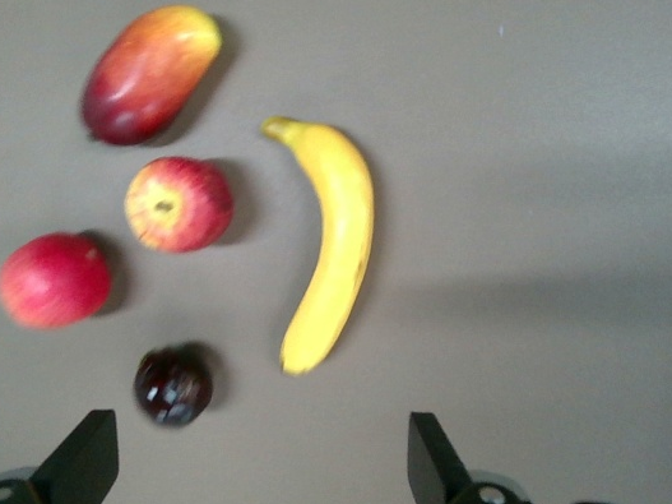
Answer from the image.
Which way must the camera pan, right or left, for the streaked red apple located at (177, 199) to leave the frame without ever passing the middle? Answer: Right.
Explaining to a person looking back at the camera: is the plain pinkish-red round fruit located at (55, 280) on their right or left relative to the banana? Answer: Right.
The arm sets a ruler down so it separates the streaked red apple from the plain pinkish-red round fruit located at (55, 280). Which side of the ruler is the plain pinkish-red round fruit located at (55, 280) on in the image, right or left? Answer: Left.
